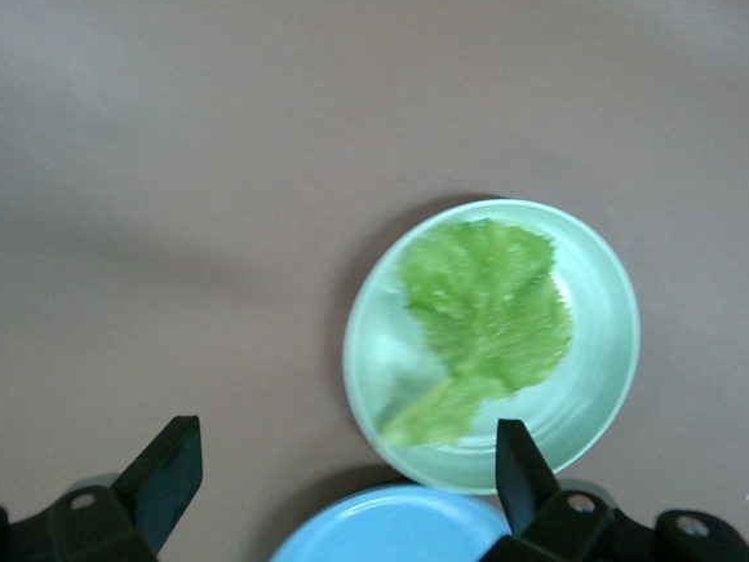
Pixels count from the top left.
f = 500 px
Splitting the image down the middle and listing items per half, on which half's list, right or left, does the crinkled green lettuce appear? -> Right.
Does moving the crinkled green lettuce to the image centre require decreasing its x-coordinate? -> Yes.
